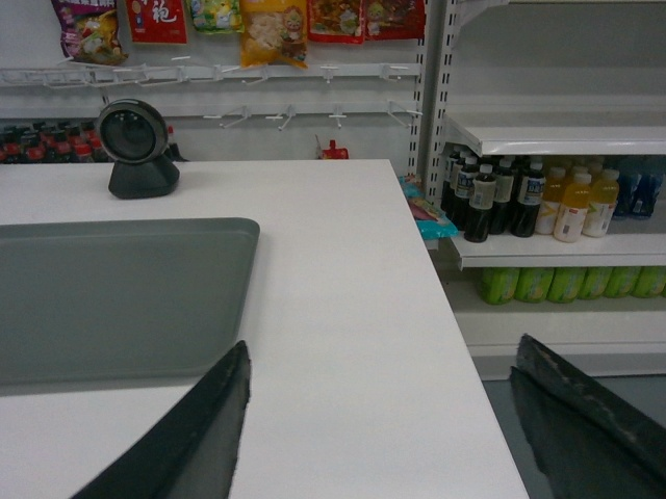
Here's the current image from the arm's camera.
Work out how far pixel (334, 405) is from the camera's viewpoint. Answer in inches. about 11.5 in
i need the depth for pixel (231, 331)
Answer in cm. about 35.4 cm
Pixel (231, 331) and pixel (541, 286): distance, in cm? about 116.7 cm
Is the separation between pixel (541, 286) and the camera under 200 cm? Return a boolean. true
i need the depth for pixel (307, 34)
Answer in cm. about 106.8 cm
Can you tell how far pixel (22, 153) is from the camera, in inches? about 40.1 in
